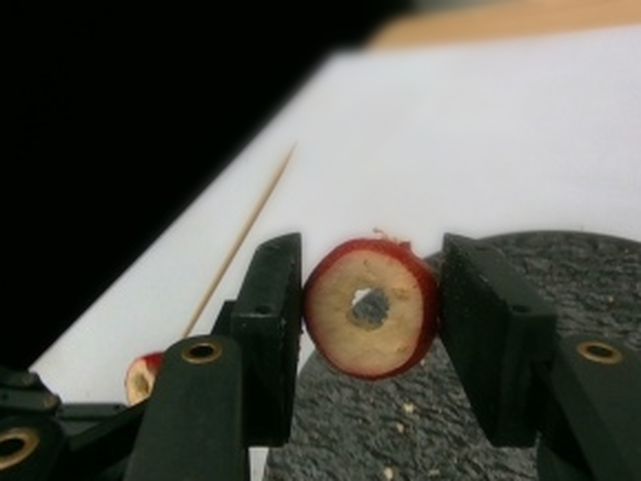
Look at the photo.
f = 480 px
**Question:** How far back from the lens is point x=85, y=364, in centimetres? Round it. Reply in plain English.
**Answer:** It's about 42 centimetres away.

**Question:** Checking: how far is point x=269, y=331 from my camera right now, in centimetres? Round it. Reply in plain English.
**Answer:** Close to 7 centimetres.

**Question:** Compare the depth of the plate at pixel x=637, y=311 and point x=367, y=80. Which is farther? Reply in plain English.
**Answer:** Point x=367, y=80 is the farther one.

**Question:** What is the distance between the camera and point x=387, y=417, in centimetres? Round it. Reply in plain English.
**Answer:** Around 22 centimetres.

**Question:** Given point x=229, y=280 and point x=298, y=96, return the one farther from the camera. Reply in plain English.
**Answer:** It would be point x=298, y=96.

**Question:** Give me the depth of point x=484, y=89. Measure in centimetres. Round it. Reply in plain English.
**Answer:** 37 centimetres.

